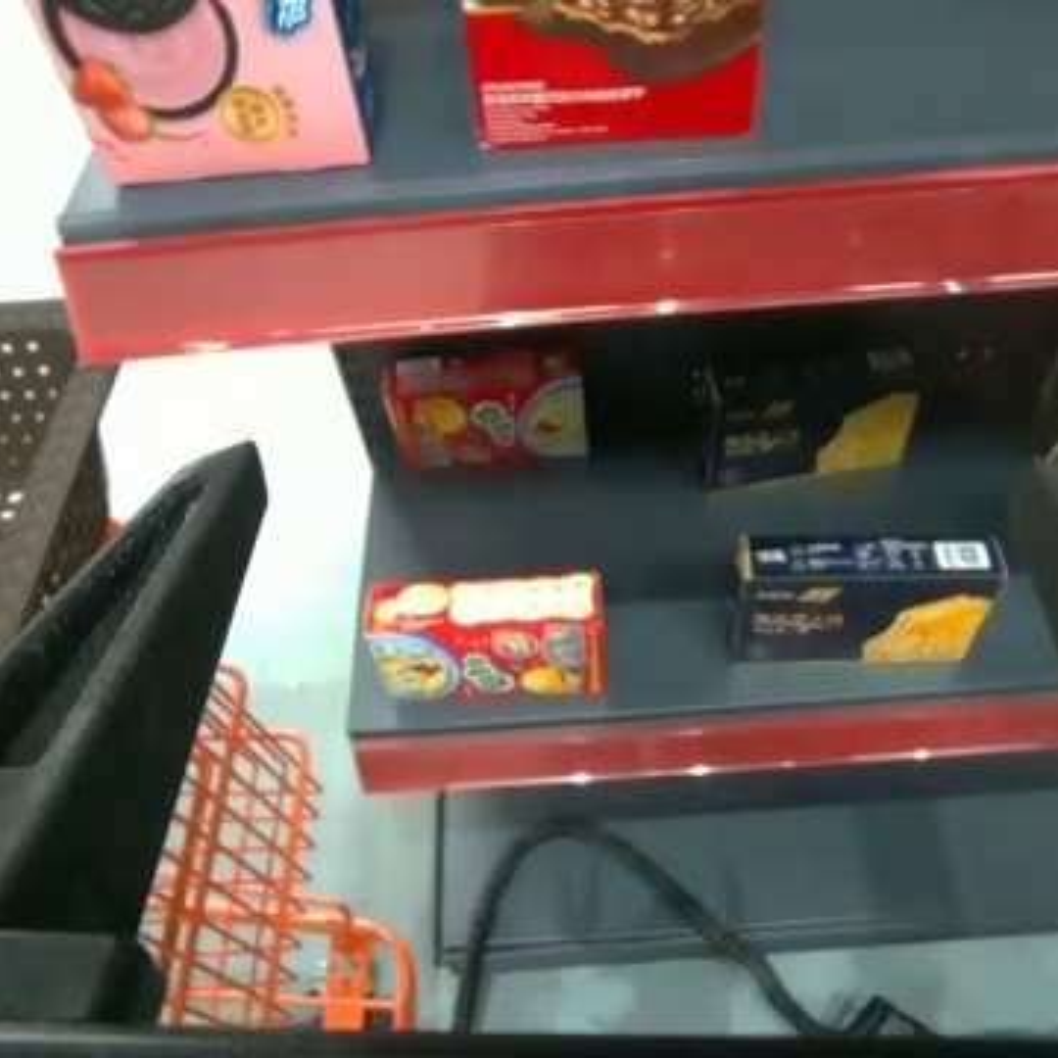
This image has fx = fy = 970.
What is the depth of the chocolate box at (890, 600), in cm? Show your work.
True size ~ 16.8 cm
Endpoints: (739, 598), (992, 602)
Size in the image = sqrt((992 - 739)**2 + (602 - 598)**2) = 253 px
Depth = focal length * true size / size in the image = 970 * 16.8 / 253 = 64.4 cm
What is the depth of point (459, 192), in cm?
33.1
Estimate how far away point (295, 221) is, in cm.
33.2
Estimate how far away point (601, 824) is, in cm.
110.8
